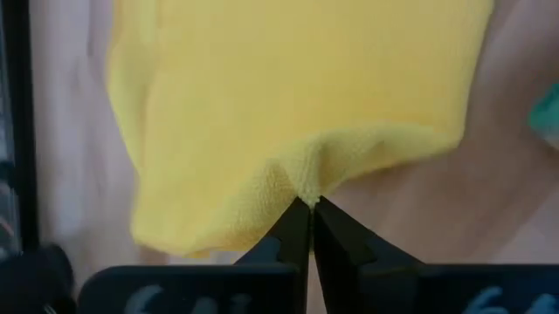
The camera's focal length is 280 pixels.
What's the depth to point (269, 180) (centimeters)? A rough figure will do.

12 centimeters

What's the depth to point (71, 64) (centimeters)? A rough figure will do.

25 centimeters

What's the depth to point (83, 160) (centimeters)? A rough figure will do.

27 centimeters

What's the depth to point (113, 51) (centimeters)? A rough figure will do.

19 centimeters

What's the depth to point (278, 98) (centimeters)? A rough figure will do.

15 centimeters

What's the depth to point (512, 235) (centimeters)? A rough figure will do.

11 centimeters

